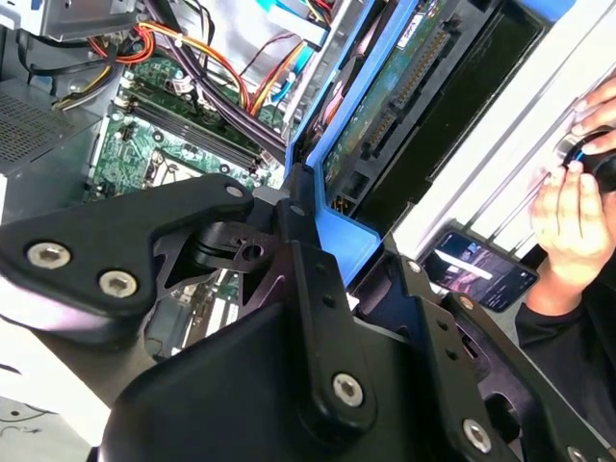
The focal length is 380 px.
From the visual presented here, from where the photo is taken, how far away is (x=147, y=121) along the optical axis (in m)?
0.382

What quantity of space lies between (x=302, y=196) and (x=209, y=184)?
35 mm

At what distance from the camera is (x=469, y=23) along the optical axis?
10.9cm

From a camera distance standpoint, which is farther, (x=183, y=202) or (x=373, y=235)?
(x=373, y=235)

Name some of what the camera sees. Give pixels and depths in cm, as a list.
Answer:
- blue bracket (339,236): 13.2 cm

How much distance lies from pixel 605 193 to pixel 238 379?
1.545 feet

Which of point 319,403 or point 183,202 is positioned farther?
point 183,202

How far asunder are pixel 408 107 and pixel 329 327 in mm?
81

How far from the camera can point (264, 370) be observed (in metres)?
0.069

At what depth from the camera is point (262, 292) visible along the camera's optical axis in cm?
10.2

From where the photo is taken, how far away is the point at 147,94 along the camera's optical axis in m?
0.357

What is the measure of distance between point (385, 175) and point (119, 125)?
34.6cm

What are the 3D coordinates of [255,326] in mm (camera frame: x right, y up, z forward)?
(-10, -20, 77)

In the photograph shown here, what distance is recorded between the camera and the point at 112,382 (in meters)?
0.062

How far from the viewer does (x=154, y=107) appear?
1.194ft

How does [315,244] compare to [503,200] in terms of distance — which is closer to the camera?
[315,244]

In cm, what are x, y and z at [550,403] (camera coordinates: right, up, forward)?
(5.7, -4.1, 8.8)

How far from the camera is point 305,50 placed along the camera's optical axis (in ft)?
0.989
